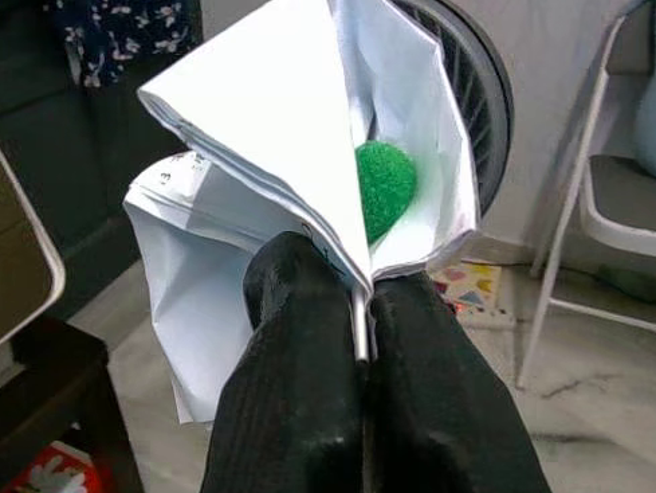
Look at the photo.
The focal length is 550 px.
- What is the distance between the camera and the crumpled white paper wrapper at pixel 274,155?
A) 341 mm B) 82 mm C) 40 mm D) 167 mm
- B
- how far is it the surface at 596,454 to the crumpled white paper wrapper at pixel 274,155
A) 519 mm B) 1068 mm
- B
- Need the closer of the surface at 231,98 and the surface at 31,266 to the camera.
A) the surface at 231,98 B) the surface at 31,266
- A
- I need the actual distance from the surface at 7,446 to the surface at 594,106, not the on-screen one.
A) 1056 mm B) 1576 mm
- A
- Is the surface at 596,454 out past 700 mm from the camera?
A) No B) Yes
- B
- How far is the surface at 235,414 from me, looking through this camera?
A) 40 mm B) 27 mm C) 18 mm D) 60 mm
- D
